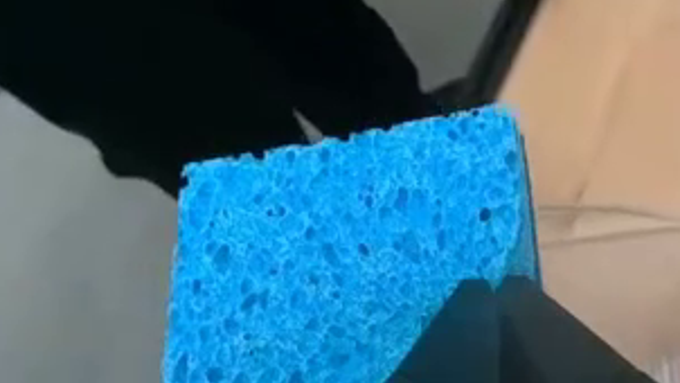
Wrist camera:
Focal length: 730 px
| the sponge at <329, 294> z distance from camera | 0.12 m. |
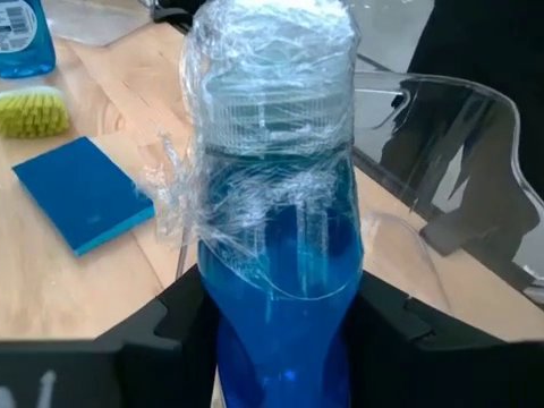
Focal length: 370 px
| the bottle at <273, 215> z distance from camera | 0.07 m. |
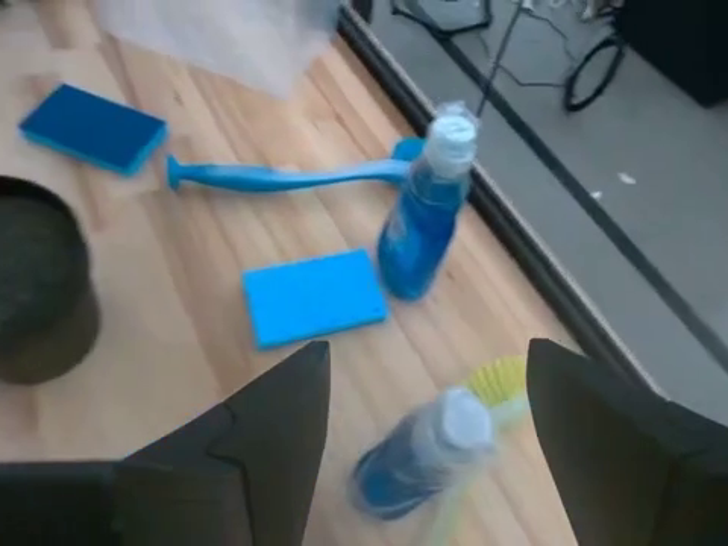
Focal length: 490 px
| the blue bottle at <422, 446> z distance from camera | 0.21 m. |
